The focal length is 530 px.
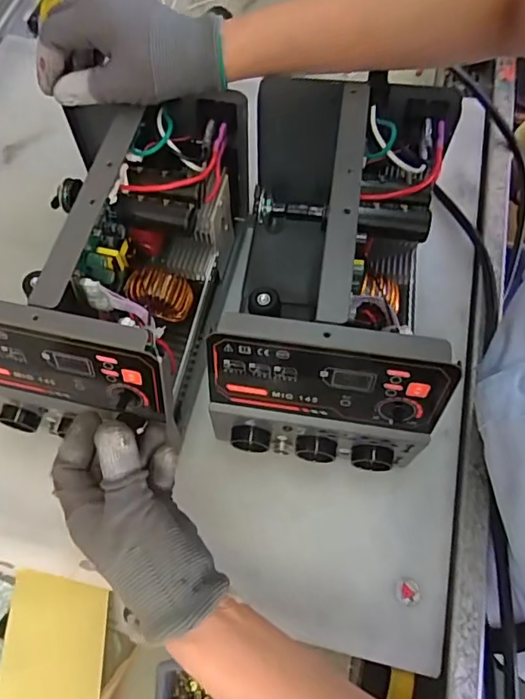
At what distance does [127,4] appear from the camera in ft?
1.226

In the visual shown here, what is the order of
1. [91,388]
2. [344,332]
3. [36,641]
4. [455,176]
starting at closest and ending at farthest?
[344,332]
[91,388]
[36,641]
[455,176]

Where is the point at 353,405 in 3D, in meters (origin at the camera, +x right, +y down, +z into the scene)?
(0.060, 0.038, 0.352)

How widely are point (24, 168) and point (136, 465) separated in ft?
1.367

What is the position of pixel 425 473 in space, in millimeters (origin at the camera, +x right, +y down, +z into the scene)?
(133, 102, 434)

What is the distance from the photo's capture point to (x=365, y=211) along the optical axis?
38.5 centimetres

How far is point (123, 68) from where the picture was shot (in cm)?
36.8

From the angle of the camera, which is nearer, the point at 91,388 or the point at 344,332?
the point at 344,332

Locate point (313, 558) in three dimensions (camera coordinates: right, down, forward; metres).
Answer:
(0.040, 0.165, 0.409)

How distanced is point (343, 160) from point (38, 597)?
0.414 meters

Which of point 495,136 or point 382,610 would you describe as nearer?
point 382,610

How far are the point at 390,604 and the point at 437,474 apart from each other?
110 mm

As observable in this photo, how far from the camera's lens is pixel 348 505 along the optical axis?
16.96 inches

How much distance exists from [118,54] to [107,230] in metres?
0.116

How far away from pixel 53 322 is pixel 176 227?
120 millimetres

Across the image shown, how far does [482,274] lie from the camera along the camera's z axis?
0.511m

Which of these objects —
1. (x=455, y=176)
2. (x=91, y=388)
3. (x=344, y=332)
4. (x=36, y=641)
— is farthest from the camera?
(x=455, y=176)

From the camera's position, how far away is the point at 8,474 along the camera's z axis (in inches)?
16.69

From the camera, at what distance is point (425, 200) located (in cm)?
39.4

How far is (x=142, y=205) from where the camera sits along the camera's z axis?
389 mm

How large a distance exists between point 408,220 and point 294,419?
162 mm

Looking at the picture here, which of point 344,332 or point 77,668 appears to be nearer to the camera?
point 344,332

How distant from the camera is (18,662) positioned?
1.281 feet
